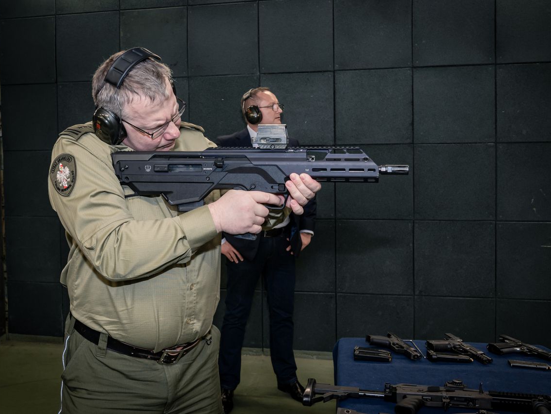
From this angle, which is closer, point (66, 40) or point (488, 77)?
point (488, 77)

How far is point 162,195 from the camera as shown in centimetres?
148

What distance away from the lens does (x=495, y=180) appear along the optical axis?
3284 mm

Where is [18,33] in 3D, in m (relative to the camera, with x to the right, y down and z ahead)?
(-2.05, -1.38, 3.88)

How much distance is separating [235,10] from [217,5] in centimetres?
15

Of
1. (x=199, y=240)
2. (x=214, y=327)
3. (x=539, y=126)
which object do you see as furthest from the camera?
(x=539, y=126)

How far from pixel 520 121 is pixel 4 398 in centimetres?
378

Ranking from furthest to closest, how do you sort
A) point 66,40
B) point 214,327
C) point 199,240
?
point 66,40 → point 214,327 → point 199,240

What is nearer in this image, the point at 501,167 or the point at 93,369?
the point at 93,369

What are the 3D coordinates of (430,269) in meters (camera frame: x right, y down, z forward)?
(1.10, 0.44, 3.39)

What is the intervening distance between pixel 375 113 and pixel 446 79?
534mm

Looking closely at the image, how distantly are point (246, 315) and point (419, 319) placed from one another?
1316 mm

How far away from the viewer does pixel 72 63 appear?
3826 mm

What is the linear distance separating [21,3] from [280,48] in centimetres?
213

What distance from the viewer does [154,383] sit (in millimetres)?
1337

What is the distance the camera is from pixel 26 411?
2.84m

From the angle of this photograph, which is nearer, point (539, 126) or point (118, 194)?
point (118, 194)

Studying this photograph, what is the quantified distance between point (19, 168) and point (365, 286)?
290cm

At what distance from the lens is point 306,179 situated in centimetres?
147

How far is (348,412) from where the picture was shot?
1384 millimetres

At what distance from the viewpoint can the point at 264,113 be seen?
3089 mm

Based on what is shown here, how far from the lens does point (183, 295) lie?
1.35 meters

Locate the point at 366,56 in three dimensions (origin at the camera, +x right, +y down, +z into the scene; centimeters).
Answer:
(65, -107, 340)
